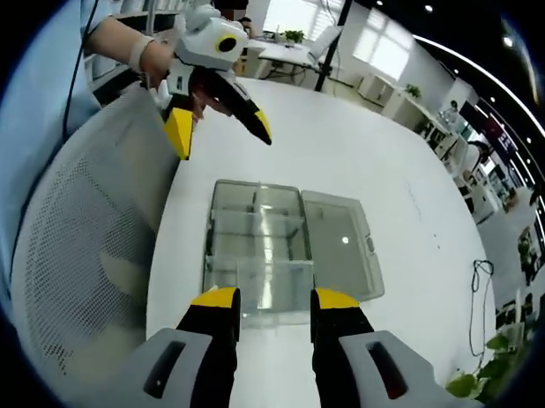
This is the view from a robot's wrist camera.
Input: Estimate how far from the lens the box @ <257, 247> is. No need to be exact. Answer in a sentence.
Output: The distance between the lens and the box @ <257, 247> is 24 cm.
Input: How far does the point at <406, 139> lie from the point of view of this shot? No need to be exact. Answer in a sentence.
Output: Looking through the camera, the point at <406, 139> is about 68 cm away.
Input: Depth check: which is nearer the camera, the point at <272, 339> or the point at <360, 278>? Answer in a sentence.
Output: When the point at <272, 339> and the point at <360, 278> are compared by distance to the camera, the closer is the point at <272, 339>.
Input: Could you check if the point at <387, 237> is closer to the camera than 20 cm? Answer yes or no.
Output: No.
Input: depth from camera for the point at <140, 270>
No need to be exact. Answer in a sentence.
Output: The estimated depth of the point at <140, 270> from the camera is 21 cm.
